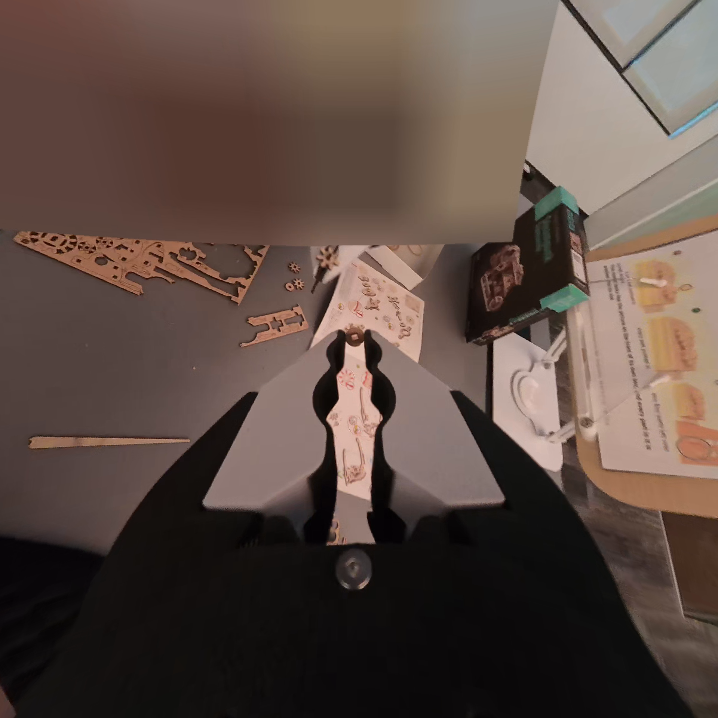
I'd like to know the distance between the surface at (626, 291) and the small round wooden washer at (354, 336). Roughly is fine.
It comes to 425 mm.

Camera distance of the small round wooden washer at (354, 336)? Roughly is fine.
Close to 147 mm.

How far apart are the surface at (675, 613) and the instruction sheet at (373, 310) in real space, point to point? Roughly is fine.
I'd say 2726 mm.

